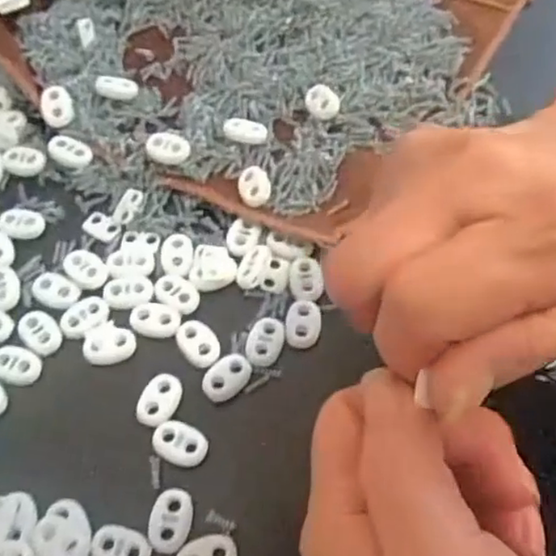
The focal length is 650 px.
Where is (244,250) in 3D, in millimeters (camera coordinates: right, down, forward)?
(-16, -13, 306)

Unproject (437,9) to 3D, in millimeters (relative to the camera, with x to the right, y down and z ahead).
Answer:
(95, -160, 393)

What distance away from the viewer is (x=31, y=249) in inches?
12.33

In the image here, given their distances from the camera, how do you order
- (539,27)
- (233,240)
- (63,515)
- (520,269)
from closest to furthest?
(520,269), (63,515), (233,240), (539,27)

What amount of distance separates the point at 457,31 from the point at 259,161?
150 mm

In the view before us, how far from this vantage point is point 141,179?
33.0 cm

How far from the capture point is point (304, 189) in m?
0.32

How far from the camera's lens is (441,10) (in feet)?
1.29

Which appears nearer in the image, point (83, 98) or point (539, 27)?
point (83, 98)

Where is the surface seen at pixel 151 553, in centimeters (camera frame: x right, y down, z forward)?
(-4.7, 10.2, 23.5)

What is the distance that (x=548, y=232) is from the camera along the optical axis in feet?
0.51

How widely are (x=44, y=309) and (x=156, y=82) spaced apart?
0.499ft

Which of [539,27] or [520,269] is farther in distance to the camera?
[539,27]

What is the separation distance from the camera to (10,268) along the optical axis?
30.5 centimetres

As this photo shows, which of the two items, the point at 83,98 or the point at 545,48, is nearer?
the point at 83,98

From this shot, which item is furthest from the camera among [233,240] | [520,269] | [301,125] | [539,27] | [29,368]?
[539,27]

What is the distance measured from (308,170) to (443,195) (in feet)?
0.53

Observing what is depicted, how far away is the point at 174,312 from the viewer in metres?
0.29

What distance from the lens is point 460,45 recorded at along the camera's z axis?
0.37m

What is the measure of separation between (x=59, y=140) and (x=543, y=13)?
33.3 cm

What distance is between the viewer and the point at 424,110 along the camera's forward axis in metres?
0.35

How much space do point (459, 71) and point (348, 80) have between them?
2.38 inches

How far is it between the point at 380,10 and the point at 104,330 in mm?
248
